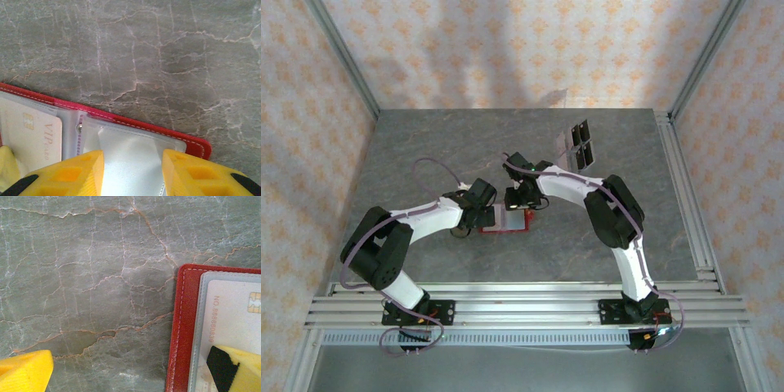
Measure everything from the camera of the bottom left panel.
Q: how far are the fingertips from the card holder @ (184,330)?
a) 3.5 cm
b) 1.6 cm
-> a) 3.5 cm
